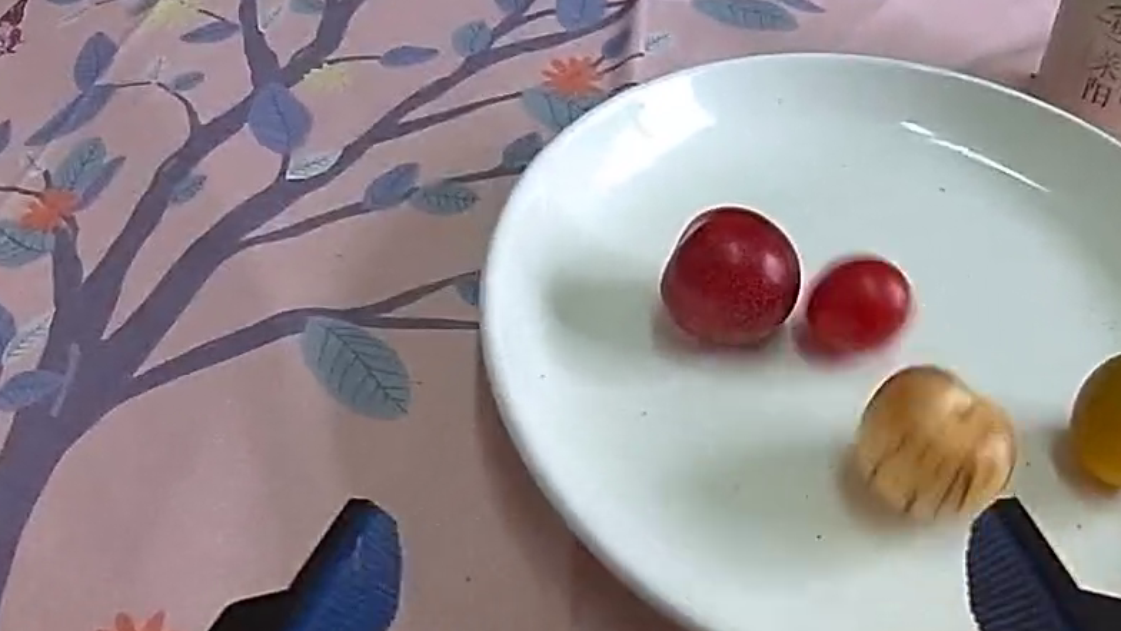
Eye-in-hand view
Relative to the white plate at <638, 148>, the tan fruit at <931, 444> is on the right in the image.
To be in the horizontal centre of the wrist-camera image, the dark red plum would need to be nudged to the left.
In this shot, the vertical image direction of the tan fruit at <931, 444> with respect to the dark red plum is down.
